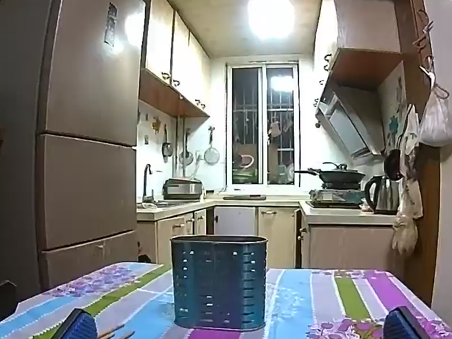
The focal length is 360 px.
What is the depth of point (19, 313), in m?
0.54
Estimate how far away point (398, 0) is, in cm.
151.4
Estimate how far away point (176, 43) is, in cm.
252.0
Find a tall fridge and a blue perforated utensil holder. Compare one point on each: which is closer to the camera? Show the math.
Tall fridge: pixel (57, 64), depth ~ 93.2 cm
Blue perforated utensil holder: pixel (220, 272), depth ~ 52.9 cm
Comparison: 52.9 < 93.2
Closer to the camera: blue perforated utensil holder
